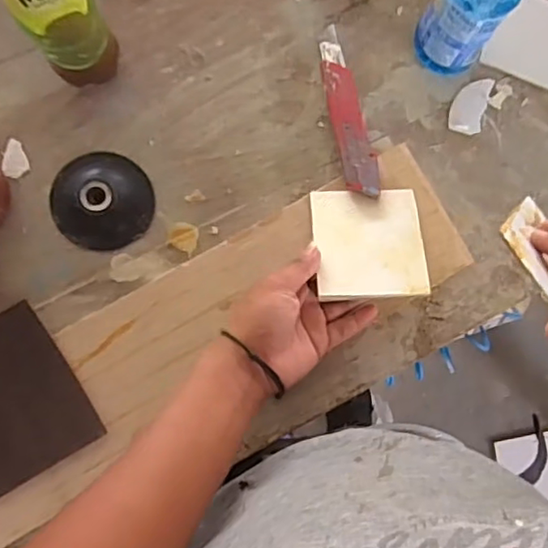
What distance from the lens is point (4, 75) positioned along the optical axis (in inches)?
22.47

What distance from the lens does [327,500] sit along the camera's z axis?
34.6 cm

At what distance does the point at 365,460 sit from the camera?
385 millimetres

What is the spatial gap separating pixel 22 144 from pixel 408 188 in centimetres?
33.6

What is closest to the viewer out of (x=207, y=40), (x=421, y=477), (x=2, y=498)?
(x=421, y=477)

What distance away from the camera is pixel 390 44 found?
572 mm

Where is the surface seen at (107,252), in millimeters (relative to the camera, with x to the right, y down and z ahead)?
(-141, -18, 556)

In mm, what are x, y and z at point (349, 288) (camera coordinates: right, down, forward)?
(63, 12, 495)

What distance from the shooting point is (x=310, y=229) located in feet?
1.765

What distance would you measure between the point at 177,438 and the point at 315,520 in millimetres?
117

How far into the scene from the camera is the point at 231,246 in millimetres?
544

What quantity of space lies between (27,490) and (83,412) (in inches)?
2.94

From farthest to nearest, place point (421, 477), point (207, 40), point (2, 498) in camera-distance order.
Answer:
point (207, 40) → point (2, 498) → point (421, 477)

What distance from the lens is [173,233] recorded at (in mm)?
558

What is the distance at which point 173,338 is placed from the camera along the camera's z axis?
53.4cm

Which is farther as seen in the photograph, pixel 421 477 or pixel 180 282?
pixel 180 282

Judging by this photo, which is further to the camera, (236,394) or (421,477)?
(236,394)

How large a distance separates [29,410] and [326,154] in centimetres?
33.3

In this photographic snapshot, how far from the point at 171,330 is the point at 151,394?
56 millimetres

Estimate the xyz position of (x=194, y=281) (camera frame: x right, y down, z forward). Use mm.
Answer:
(-66, 7, 543)

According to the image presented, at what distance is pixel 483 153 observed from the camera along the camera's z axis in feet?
1.849

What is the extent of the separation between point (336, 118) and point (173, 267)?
195 mm
